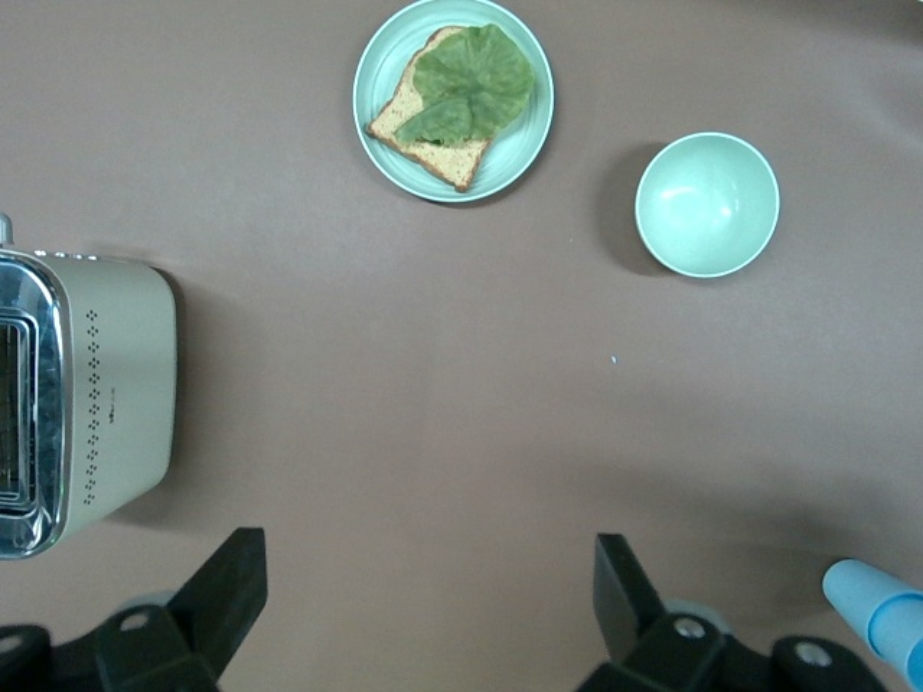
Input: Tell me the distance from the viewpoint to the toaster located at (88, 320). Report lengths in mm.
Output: 466 millimetres
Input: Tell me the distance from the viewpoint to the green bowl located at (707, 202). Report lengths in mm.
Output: 563 millimetres
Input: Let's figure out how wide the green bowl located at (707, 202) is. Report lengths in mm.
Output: 132 millimetres
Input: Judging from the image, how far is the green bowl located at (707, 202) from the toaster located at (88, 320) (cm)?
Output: 58.3 centimetres
